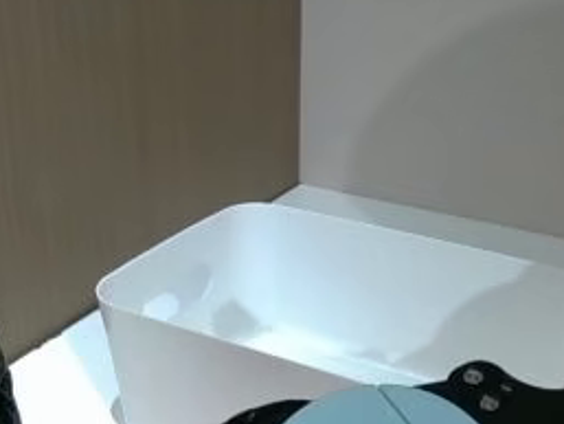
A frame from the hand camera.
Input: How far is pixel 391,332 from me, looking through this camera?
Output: Depth: 26.5 in.
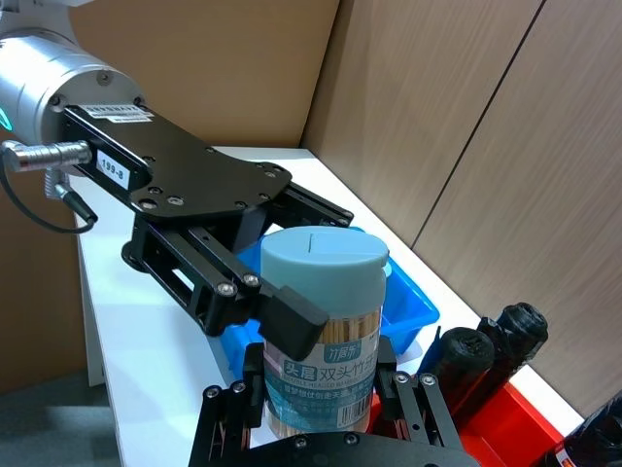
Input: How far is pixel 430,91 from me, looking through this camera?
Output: Depth: 24.1 in.
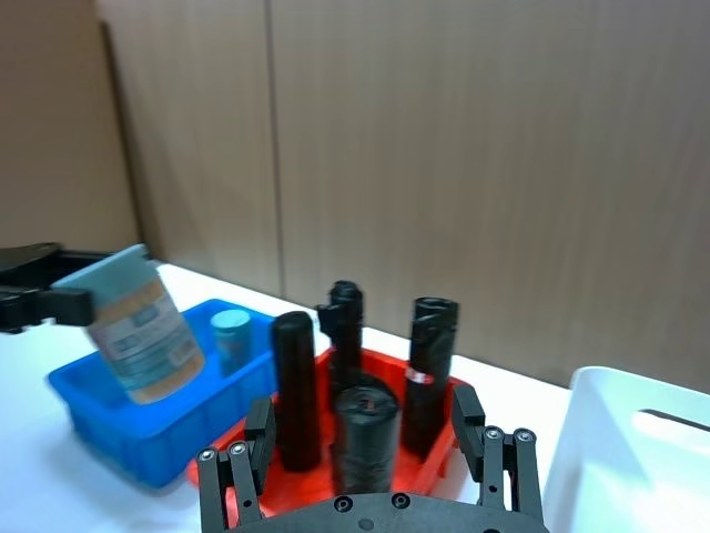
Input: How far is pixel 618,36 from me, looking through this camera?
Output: Depth: 17.0 in.
